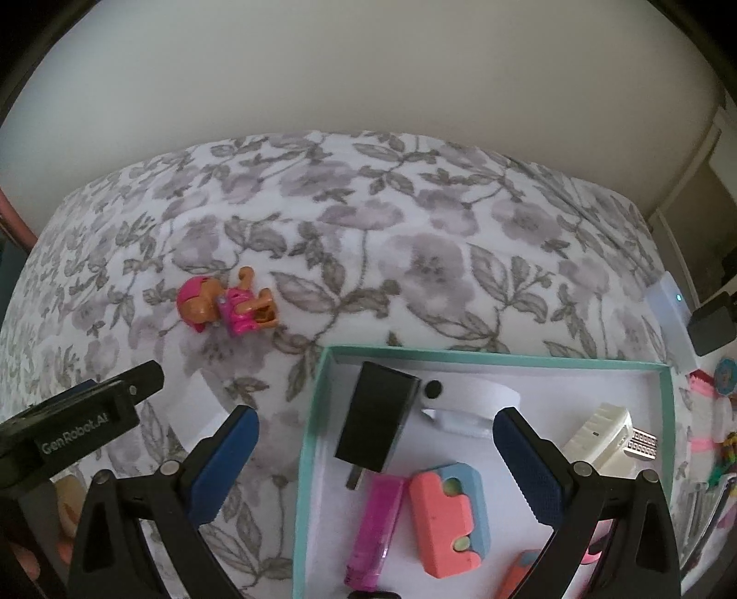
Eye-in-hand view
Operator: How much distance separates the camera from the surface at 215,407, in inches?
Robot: It's roughly 5.6 inches from the lens.
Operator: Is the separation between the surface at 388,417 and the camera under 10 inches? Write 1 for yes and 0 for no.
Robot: 1
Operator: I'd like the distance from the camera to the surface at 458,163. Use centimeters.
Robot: I'd estimate 26.1 centimeters.
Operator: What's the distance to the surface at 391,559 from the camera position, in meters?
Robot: Approximately 0.128 meters.
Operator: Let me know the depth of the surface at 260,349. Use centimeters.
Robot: Maybe 18.3 centimeters.
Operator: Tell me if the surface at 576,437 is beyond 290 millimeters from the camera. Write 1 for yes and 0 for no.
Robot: 0
